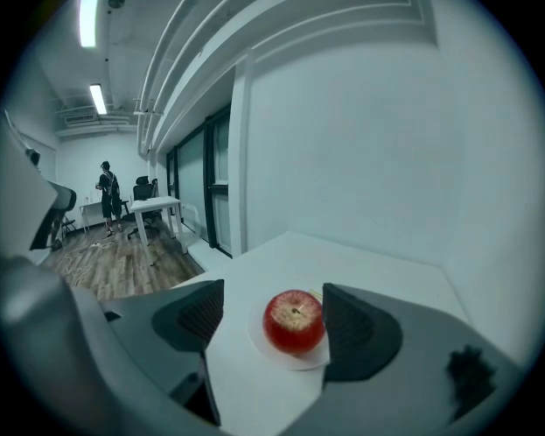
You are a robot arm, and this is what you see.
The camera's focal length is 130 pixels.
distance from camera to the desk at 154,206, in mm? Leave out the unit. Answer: 1267
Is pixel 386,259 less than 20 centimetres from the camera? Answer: no
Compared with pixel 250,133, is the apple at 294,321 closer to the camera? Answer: yes
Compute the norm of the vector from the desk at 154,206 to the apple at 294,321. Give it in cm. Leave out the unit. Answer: 186
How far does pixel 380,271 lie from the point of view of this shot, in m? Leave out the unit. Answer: 0.28
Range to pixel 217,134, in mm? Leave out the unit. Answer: 1380
